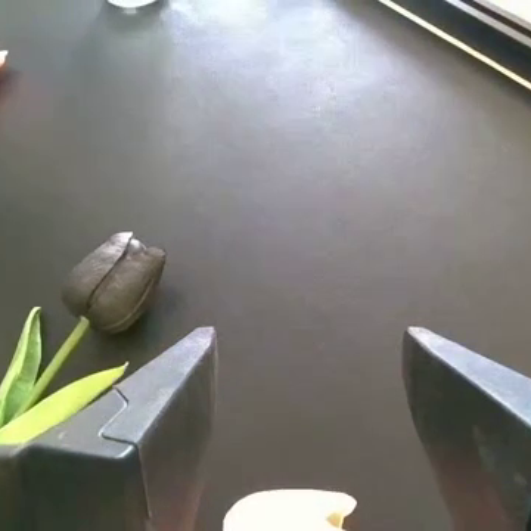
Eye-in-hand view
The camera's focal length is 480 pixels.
If a wiper moved rightward across the whole photo, which would it pass later, the dark tulip near x=112, y=280 or the twisted leaf near x=15, y=391?
=> the dark tulip
If this photo were flipped vertically, top to bottom, would the dark tulip near x=112, y=280 be on the left or right side of the twisted leaf near x=15, y=391?
=> right
